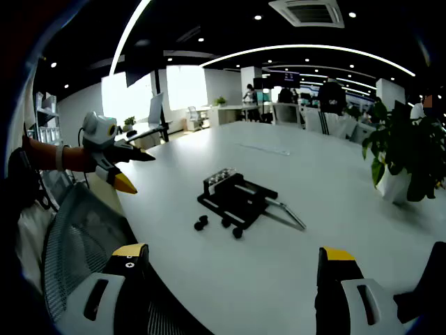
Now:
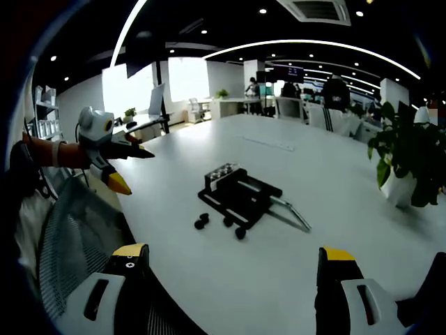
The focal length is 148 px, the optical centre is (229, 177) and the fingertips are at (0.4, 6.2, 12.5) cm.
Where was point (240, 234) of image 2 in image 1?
[237, 234]
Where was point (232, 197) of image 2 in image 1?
[229, 200]
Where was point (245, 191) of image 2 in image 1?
[242, 194]
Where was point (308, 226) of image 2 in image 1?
[303, 225]
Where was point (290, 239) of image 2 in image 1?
[286, 238]
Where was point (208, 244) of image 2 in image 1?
[207, 245]
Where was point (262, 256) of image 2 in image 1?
[259, 254]
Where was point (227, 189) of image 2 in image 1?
[224, 192]
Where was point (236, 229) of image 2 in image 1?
[234, 230]
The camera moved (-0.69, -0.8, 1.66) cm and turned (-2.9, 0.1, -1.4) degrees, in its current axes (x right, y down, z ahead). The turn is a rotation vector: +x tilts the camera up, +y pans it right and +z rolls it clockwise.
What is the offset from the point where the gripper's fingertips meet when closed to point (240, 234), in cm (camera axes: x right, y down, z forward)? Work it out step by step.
In image 1: (237, 234)
Lens distortion: small
Corrected for the turn = (237, 234) rotated by (2.9, -0.1, 1.4) degrees = (235, 226)
Parallax in y = 226 - 234 = -8 px, too small to triangulate
Estimated depth ≈ 24.0 cm
Right of the camera ≈ 1.8 cm
Down from the camera ≈ 9.6 cm
Offset = (right, down, depth) - fingertips = (1.8, 9.6, 24.0) - (0.4, 6.2, 12.5) = (1.4, 3.4, 11.5) cm
Between the fingers? no
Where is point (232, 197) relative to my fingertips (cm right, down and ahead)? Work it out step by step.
In image 1: (229, 200)
Lens distortion: small
Corrected for the turn = (229, 200) rotated by (2.9, -0.1, 1.4) degrees = (228, 192)
Parallax in y = 192 - 197 = -5 px, too small to triangulate
Estimated depth ≈ 30.6 cm
Right of the camera = (x - centre x) * depth / focal length = (232 - 229) * 30.6 / 148 = 0.6 cm
Down from the camera = (y - centre y) * depth / focal length = (197 - 177) * 30.6 / 148 = 4.1 cm
Offset = (right, down, depth) - fingertips = (0.6, 4.1, 30.6) - (0.4, 6.2, 12.5) = (0.2, -2.1, 18.1) cm
Between the fingers? no
